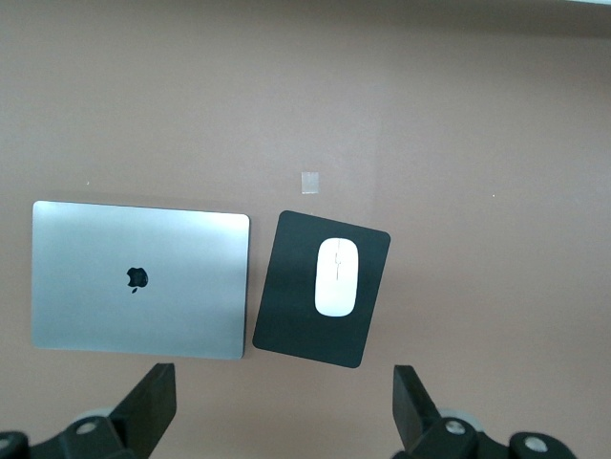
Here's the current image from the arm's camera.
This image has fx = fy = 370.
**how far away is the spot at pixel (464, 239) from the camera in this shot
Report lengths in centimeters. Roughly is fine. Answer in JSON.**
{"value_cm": 54}

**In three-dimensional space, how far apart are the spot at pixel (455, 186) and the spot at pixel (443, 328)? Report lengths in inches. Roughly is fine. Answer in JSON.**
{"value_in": 8}

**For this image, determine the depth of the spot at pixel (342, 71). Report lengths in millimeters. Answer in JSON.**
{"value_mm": 513}

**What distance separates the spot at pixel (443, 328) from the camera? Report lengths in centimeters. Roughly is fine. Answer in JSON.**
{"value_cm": 55}

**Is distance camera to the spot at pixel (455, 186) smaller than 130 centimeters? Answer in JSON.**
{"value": true}

